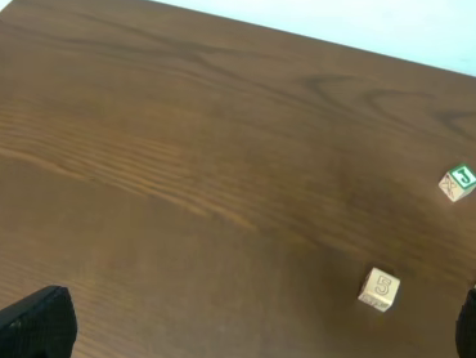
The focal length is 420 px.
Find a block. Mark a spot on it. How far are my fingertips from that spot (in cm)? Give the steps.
Where the fingertips would meet: pixel (258, 309), depth ~ 9.5 cm
Block: pixel (378, 291), depth ~ 42.4 cm
Forward = object depth - fingertip depth = 42.4 - 9.5 = 32.9 cm
Right of the fingertips ~ 11.9 cm
Down from the fingertips ~ 9.9 cm
Total distance = sqrt(forward**2 + right**2 + down**2) = sqrt(32.9**2 + 11.9**2 + 9.9**2) = 36.4 cm
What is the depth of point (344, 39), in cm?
69.9
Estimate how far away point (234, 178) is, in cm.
52.4
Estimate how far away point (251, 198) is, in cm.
50.9
